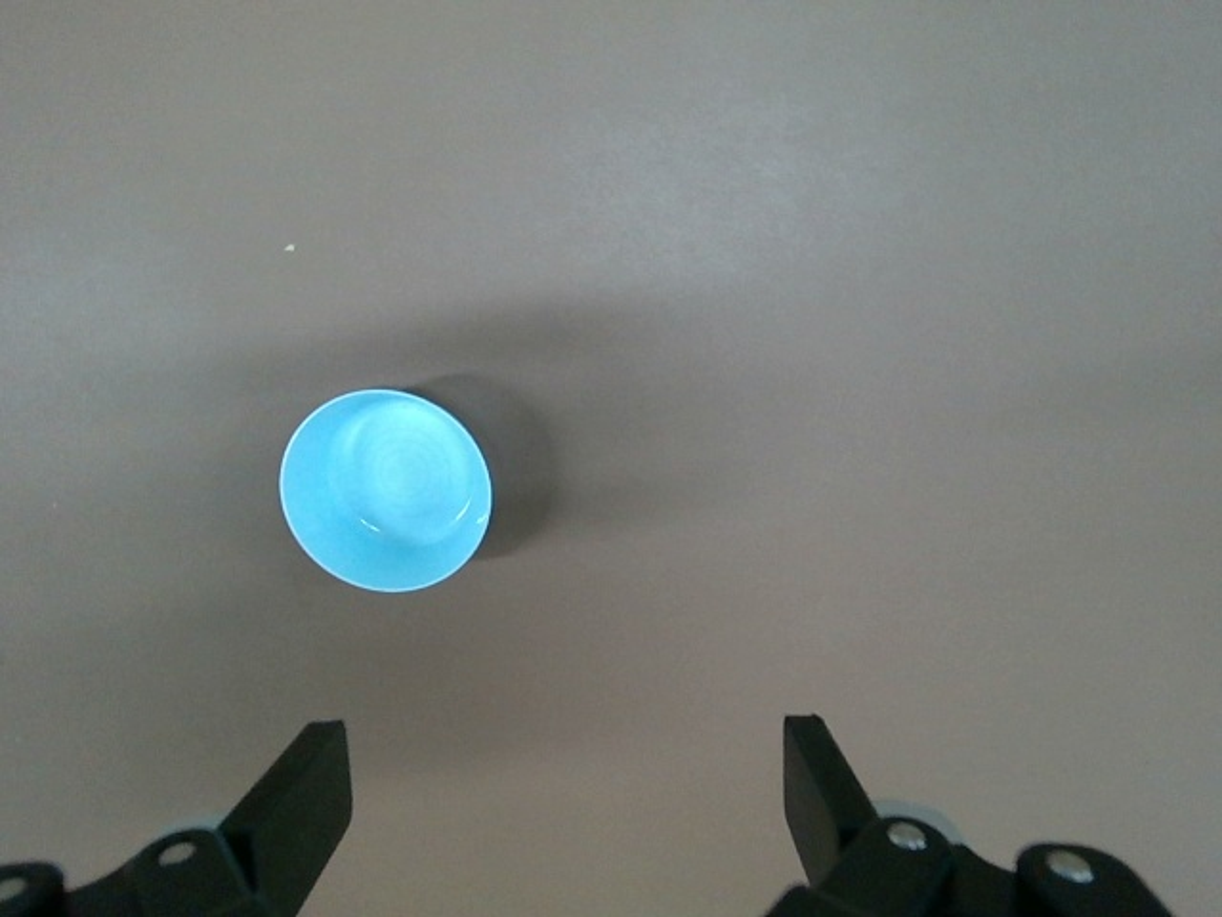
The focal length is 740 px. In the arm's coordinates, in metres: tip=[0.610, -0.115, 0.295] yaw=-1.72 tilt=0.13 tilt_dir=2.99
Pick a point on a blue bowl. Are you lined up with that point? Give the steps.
Blue bowl: at (384, 476)
Spot straight below the gripper: (593, 439)
Offset right in the picture ≈ -0.129 m
Offset up in the picture ≈ -0.021 m
Picture right, in the arm's axes = (cos(yaw), sin(yaw)) = (cos(-1.72), sin(-1.72)) = (-0.149, -0.989)
Picture up, in the arm's axes = (-sin(yaw), cos(yaw)) = (0.989, -0.149)
Move = offset right × picture right + offset up × picture up = -0.129 × (-0.149, -0.989) + (-0.021) × (0.989, -0.149) = (-0.002, 0.131) m
New position = tip + move = (0.610, -0.115) + (-0.002, 0.131) = (0.608, 0.016) m
Distance to move = √((-0.002)² + 0.131²) = 0.131 m
Lined up (within 0.02 m)? 0.131 ≥ 0.02, so no
